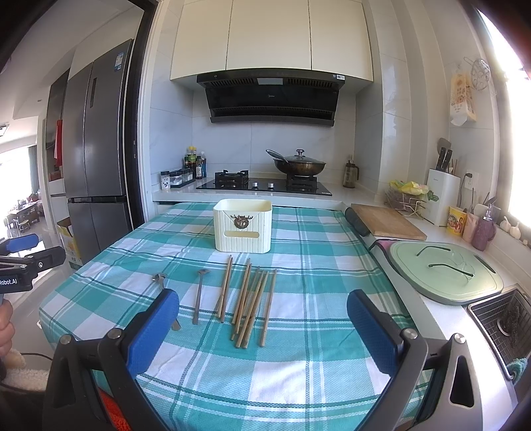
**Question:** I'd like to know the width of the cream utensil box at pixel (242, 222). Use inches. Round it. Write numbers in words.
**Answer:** Six inches

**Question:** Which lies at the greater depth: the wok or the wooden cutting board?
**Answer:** The wok

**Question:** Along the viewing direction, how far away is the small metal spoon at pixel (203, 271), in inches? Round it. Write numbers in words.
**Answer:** Eighteen inches

